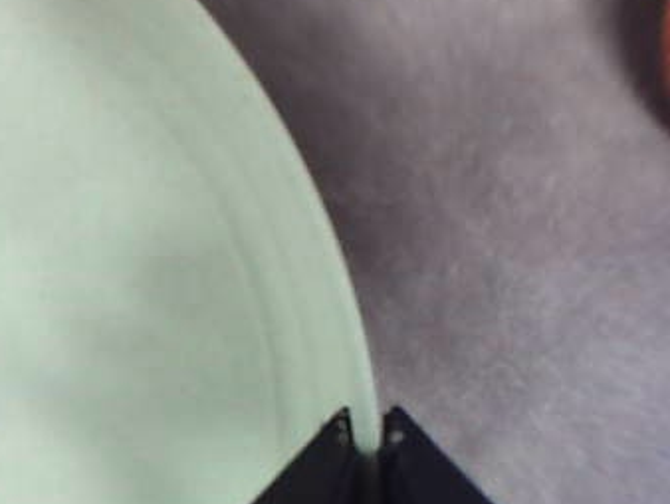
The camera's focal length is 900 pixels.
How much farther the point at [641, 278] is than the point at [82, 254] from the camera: 6.5 centimeters.
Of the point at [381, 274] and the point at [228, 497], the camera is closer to the point at [228, 497].
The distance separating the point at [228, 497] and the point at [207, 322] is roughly 3.1 centimeters.
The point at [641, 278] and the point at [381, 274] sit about 6.5 centimeters from each other.
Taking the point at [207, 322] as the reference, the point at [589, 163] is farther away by 7.6 centimeters.
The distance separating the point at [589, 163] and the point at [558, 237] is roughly 2.1 centimeters.
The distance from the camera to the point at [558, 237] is 22.6 centimeters.
